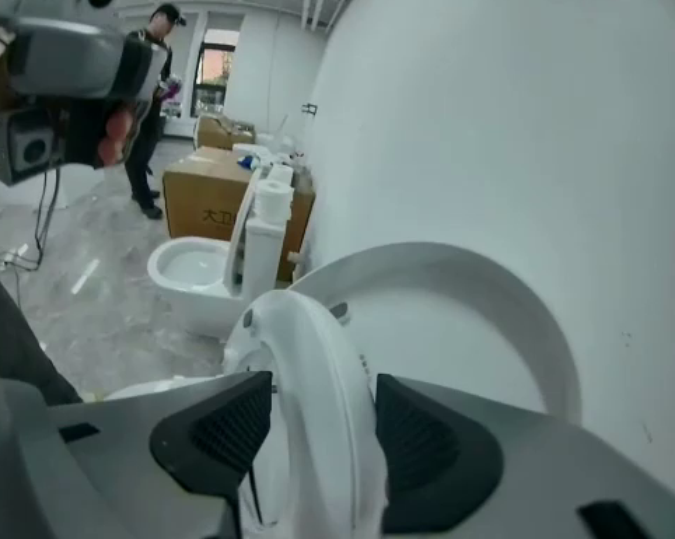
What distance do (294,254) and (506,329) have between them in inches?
44.66

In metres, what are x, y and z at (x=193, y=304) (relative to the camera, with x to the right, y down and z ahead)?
(-0.597, 0.145, 0.771)

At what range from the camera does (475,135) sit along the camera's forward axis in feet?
0.652

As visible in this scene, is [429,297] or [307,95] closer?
[429,297]

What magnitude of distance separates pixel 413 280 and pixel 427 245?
48 mm

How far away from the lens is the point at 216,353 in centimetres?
93.4

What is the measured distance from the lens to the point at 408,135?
336 mm

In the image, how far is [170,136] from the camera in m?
3.359

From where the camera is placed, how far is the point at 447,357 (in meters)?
0.154

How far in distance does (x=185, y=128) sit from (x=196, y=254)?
4462 millimetres

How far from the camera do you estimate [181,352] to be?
86.7cm

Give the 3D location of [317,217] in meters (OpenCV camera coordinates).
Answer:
(-0.090, -0.232, 0.930)

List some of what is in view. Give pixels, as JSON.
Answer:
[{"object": "toilet seat", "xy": [308, 380]}]

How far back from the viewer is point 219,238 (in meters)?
1.170

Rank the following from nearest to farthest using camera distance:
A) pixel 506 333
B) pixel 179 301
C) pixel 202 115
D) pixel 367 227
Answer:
pixel 506 333, pixel 367 227, pixel 179 301, pixel 202 115

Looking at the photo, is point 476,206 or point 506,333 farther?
point 476,206

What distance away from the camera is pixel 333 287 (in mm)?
274

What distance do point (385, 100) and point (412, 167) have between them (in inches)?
10.99
